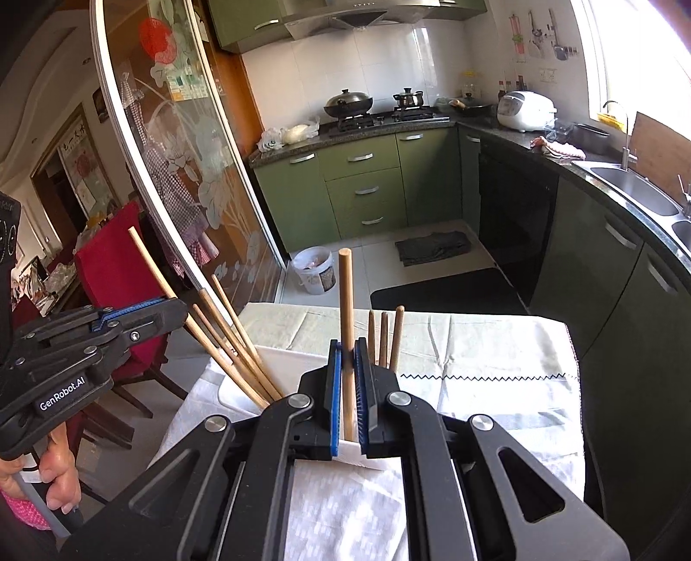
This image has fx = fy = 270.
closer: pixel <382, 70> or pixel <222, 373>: pixel <222, 373>
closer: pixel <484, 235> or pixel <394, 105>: pixel <484, 235>
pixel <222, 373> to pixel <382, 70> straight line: 2.08 m
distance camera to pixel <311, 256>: 1.64 m
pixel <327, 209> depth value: 1.66 m
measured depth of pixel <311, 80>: 1.51 m
